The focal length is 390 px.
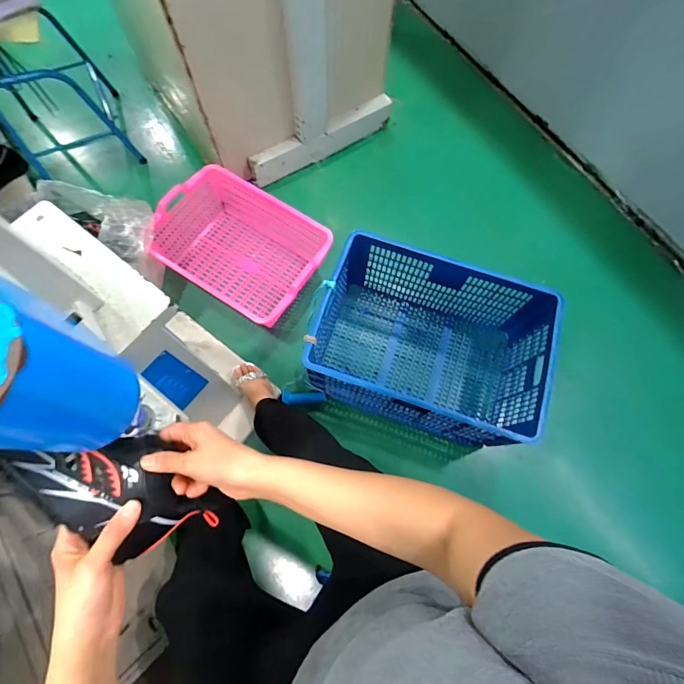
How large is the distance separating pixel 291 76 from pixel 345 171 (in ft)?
1.357

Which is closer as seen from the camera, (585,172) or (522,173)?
(585,172)

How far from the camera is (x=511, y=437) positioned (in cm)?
88.6

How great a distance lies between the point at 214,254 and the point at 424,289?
0.692m

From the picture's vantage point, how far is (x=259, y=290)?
1.246 m

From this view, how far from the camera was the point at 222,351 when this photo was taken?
1146 mm

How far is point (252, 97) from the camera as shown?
113.5cm

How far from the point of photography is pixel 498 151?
1.441m

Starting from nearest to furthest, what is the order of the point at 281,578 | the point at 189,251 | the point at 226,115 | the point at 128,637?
1. the point at 128,637
2. the point at 281,578
3. the point at 226,115
4. the point at 189,251

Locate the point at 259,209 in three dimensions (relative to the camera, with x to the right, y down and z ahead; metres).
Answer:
(-0.273, -0.436, 1.279)

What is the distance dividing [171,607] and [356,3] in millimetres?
1507

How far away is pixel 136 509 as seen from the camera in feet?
1.224

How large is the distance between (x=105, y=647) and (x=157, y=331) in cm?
37.9

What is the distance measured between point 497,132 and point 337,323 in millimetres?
945

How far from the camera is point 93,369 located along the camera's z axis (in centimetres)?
32.6

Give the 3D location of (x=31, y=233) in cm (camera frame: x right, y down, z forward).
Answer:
(-45.5, -15.9, 57.0)

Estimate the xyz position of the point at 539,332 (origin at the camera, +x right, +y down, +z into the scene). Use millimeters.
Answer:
(496, -23, 974)

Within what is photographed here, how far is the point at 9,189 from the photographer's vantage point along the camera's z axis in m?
1.222

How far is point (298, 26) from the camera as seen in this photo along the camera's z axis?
3.368ft

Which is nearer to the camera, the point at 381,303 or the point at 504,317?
the point at 504,317

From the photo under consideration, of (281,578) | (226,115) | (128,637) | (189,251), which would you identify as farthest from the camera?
(189,251)

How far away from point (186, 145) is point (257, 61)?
458mm
